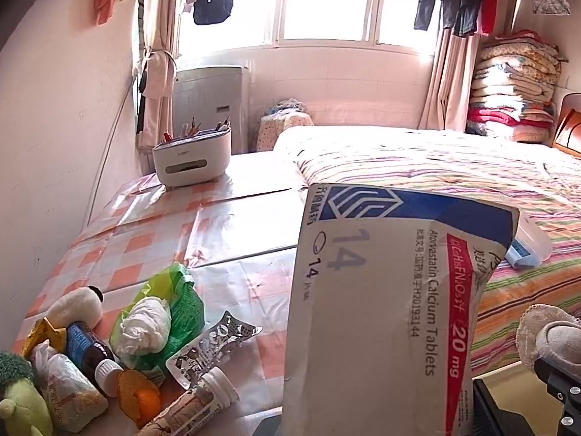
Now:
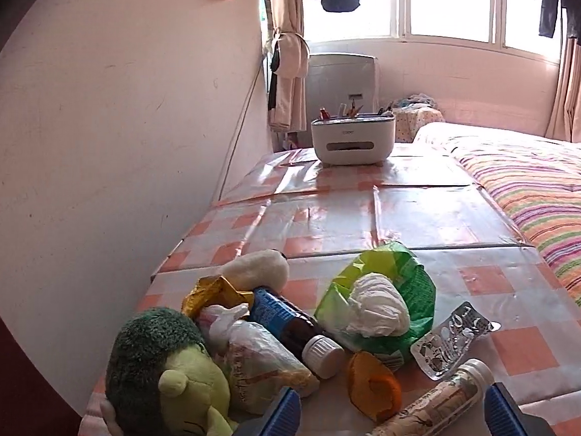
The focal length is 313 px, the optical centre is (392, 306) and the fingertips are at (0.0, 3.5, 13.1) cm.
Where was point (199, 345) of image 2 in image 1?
[28, 378]
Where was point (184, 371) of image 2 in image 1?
[14, 399]
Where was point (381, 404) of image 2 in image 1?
[136, 414]
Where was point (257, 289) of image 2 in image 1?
[71, 325]
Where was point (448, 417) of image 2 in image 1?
[186, 423]
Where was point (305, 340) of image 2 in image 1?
[96, 364]
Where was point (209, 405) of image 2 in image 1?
[30, 425]
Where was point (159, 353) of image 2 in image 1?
out of view
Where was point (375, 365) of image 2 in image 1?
[142, 380]
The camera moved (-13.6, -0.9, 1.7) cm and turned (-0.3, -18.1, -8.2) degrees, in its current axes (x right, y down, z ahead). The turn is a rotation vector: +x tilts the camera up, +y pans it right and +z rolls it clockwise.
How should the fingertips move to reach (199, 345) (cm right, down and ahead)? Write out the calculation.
Same point in image 1: (28, 378)
Lens distortion: too large to triangulate
Depth ≈ 20.1 cm
Right of the camera ≈ -14.4 cm
Down from the camera ≈ 2.9 cm
From the fingertips = (right, down, depth) - fingertips = (-14.4, 2.9, 20.1) - (0.0, 3.5, 13.1) = (-14.4, -0.6, 7.0) cm
If I closed now, would that point be between the fingertips? no
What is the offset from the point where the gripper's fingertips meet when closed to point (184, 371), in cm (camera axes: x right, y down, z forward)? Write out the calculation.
Same point in image 1: (14, 399)
Lens distortion: too large to triangulate
Depth ≈ 16.6 cm
Right of the camera ≈ -13.4 cm
Down from the camera ≈ 4.2 cm
From the fingertips = (right, down, depth) - fingertips = (-13.4, 4.2, 16.6) - (0.0, 3.5, 13.1) = (-13.4, 0.7, 3.5) cm
If I closed now, would that point be between the fingertips? no
